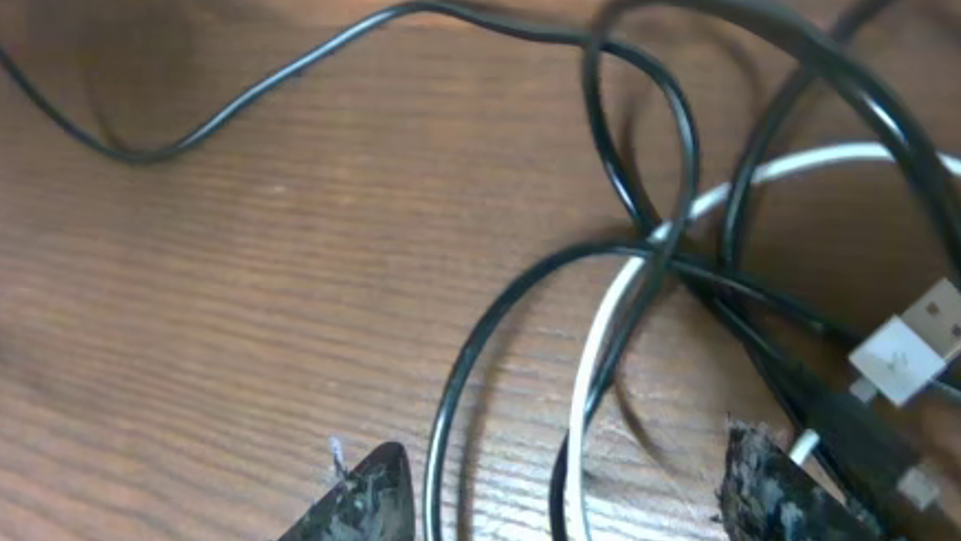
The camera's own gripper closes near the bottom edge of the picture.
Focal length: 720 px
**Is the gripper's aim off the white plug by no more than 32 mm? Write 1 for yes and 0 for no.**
0

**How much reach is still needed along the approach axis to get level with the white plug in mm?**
56 mm

